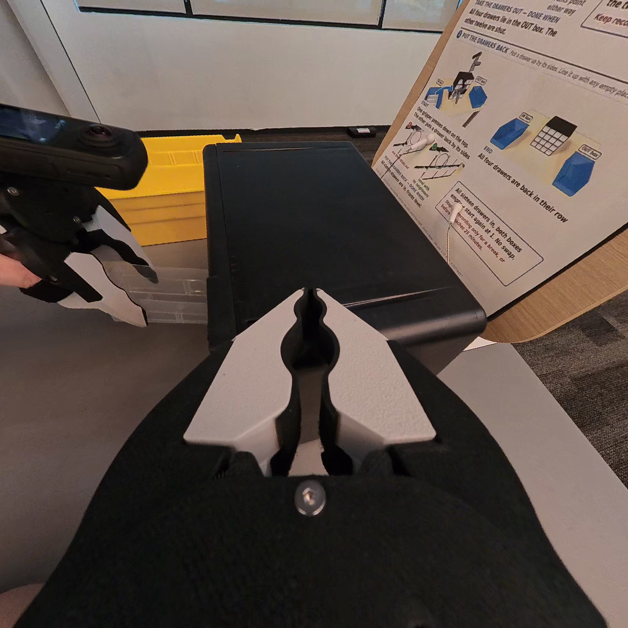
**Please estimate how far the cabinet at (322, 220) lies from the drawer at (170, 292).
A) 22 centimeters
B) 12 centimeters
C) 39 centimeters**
A

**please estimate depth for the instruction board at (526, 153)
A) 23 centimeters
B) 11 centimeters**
A

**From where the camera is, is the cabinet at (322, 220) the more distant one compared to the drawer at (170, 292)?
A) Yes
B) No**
B

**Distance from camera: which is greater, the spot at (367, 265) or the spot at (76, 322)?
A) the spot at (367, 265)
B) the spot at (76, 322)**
B

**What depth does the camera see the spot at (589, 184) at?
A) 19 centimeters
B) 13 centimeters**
A

